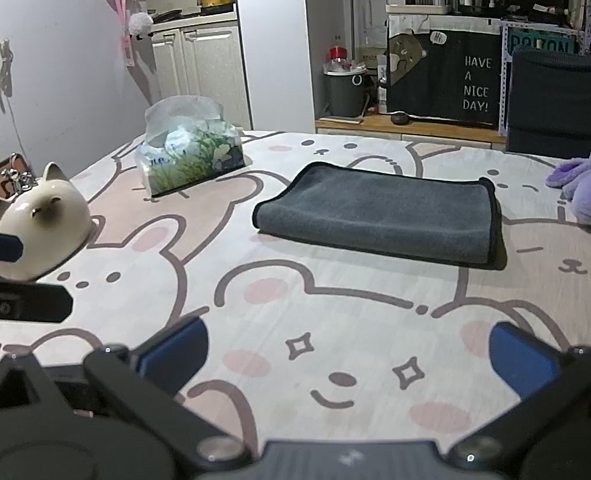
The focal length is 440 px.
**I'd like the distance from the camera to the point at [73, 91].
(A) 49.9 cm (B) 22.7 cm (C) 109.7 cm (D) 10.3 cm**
C

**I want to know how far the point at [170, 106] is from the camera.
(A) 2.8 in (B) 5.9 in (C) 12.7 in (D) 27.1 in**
D

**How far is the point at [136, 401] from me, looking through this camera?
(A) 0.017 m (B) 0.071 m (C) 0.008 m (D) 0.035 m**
B

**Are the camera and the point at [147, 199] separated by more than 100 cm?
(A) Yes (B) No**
B

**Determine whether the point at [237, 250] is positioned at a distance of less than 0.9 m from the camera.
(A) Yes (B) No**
A

